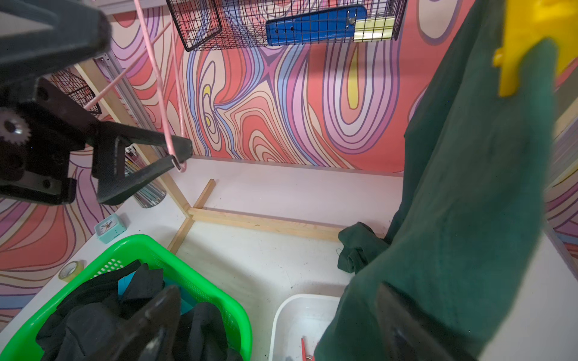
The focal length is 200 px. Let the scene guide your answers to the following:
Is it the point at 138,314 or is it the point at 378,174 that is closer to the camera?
the point at 138,314

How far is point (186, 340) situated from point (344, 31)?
381mm

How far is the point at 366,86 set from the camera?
507 millimetres

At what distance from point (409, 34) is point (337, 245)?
45.1cm

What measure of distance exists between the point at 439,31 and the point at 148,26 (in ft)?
2.32

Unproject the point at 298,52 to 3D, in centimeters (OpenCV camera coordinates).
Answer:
(4.7, -29.7, 50.2)

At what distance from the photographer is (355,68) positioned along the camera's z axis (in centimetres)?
49.0

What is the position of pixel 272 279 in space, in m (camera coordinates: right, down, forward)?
(-0.014, 0.203, 0.441)

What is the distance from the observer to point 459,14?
0.38 m

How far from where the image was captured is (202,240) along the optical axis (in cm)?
53.3

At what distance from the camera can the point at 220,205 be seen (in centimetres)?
61.0

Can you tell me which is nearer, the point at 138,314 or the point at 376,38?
the point at 138,314

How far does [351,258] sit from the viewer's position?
0.40 meters

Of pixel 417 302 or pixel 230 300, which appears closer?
pixel 417 302

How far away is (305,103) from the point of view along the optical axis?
1.899ft

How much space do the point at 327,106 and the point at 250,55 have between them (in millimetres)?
243

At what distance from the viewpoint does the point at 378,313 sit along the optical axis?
0.09 m
